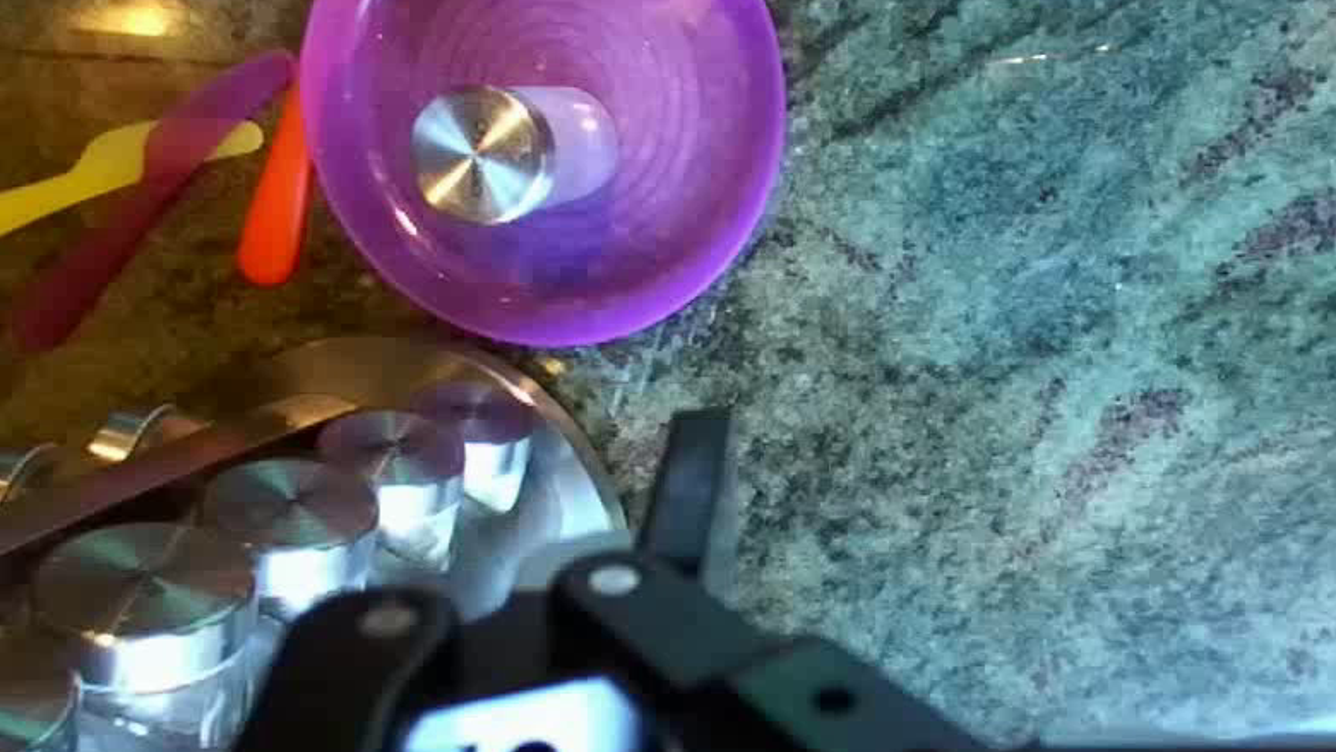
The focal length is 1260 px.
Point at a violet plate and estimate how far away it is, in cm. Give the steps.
Pixel: (684, 223)
Opposite edges: (315, 162), (771, 22)
Size in pixels = sqrt((771 - 315)**2 + (162 - 22)**2) = 477 px
True size ~ 18.5 cm
Depth = focal length * true size / size in pixels = 1260 * 18.5 / 477 = 48.9 cm
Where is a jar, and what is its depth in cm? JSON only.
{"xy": [487, 155], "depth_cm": 40.1}
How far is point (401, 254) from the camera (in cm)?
49.3
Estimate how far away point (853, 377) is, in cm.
49.7
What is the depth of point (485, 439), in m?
0.44
